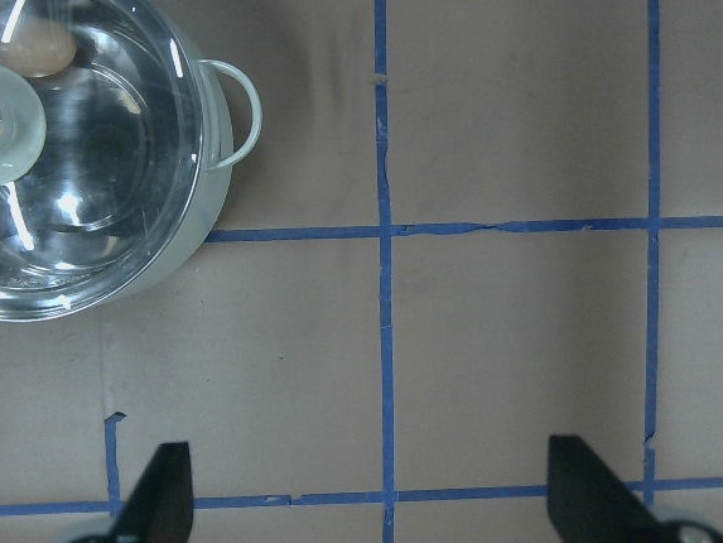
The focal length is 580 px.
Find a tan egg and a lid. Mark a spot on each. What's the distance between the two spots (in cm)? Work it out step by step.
Tan egg: at (39, 49), depth ~ 42.3 cm
Lid: at (59, 125), depth ~ 45.3 cm
Difference across the image ~ 5.0 cm
Depth difference = 45.3 - 42.3 = 3.0 cm
Distance = sqrt(difference across the image**2 + depth difference**2) = sqrt(5.0**2 + 3.0**2) = 5.8 cm
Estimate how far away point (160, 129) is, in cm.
44.6
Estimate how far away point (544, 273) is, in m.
0.51
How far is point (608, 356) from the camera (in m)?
0.52
